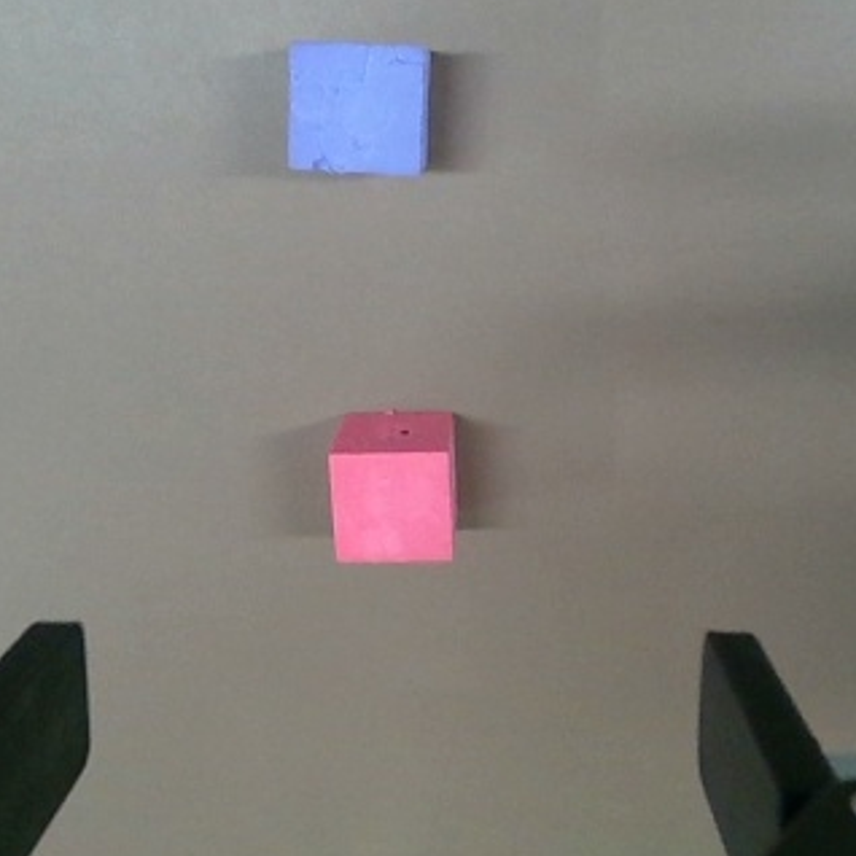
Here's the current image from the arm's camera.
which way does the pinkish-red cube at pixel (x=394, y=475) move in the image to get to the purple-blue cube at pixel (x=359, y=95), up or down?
up
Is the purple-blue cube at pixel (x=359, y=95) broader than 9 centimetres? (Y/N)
N.
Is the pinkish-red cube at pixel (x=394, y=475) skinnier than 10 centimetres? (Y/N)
Y.
